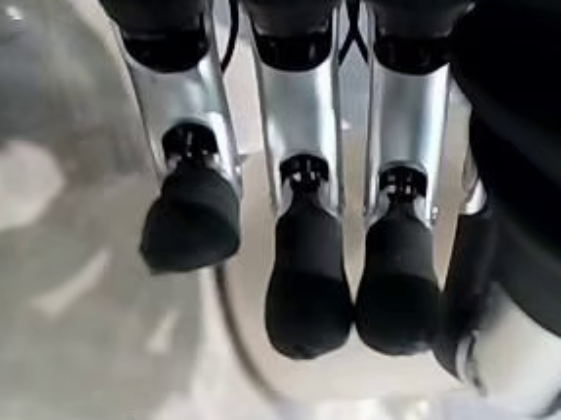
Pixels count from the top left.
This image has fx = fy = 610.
Tell me which of point (98,233) and point (43,323) sits nearer to the lens. Tell me briefly. Point (43,323) is closer.
Is point (546,254) or point (251,358) the nearer one? Tell me briefly. It looks like point (546,254) is nearer.
If you measured from the camera, how much farther would point (532,370) be than point (560,260)? Tell me briefly. 3.5 cm farther.
